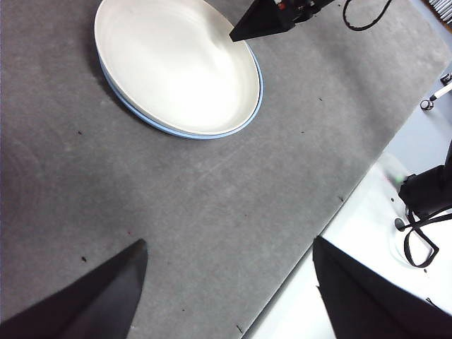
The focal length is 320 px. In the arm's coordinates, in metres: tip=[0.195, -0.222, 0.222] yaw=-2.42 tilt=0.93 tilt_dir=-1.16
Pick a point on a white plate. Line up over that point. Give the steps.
White plate: at (173, 63)
Spot straight below the gripper: (147, 305)
Offset right in the picture ≈ -0.005 m (measured parallel to the ground, though from here the point appears right of the landing spot)
Offset up in the picture ≈ 0.271 m
Picture right, in the arm's axes = (cos(yaw), sin(yaw)) = (cos(-2.42), sin(-2.42)) = (-0.751, -0.661)
Picture up, in the arm's axes = (-sin(yaw), cos(yaw)) = (0.661, -0.751)
Move = offset right × picture right + offset up × picture up = -0.005 × (-0.751, -0.661) + 0.271 × (0.661, -0.751) = (0.183, -0.200) m
New position = tip + move = (0.195, -0.222) + (0.183, -0.200) = (0.378, -0.422) m
Distance to move = √(0.183² + (-0.200)²) = 0.271 m
Lined up before moving (within 0.02 m)? 0.271 ≥ 0.02, so no
